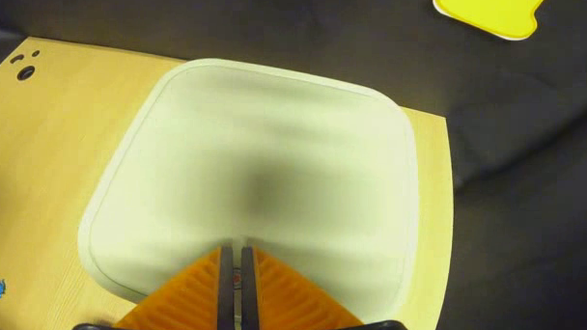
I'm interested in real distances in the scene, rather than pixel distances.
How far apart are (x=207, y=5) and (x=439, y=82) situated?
1.271 feet

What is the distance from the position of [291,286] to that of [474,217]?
0.679 m

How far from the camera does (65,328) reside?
0.319 metres

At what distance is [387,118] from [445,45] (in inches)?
8.94

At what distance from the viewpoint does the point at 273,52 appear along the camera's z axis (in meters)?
0.471

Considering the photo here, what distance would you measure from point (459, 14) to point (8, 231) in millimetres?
786

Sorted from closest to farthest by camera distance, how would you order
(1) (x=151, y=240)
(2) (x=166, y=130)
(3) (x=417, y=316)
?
(1) (x=151, y=240), (2) (x=166, y=130), (3) (x=417, y=316)

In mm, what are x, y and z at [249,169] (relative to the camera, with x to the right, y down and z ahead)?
(-28, 3, 200)

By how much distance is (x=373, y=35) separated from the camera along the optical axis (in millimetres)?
380

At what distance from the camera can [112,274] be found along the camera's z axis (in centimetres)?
14.1

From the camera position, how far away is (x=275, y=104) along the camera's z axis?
22.8 cm

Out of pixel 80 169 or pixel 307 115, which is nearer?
pixel 307 115

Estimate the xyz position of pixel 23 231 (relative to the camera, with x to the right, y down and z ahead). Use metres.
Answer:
(-0.447, 0.156, 0.373)

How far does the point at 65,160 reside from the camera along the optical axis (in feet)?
1.477

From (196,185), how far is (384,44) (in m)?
0.349

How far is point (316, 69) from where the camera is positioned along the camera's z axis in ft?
1.637

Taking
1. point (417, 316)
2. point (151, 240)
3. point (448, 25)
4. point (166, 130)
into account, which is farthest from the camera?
point (417, 316)

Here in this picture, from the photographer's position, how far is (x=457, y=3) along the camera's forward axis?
281 millimetres

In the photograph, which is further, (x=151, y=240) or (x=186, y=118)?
(x=186, y=118)

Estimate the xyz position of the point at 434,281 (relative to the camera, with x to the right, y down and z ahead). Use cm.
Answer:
(25.8, 23.8, 47.3)

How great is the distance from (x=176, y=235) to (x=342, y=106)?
0.161 meters

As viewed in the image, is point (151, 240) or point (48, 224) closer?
point (151, 240)

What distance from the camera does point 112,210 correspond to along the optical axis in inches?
6.48
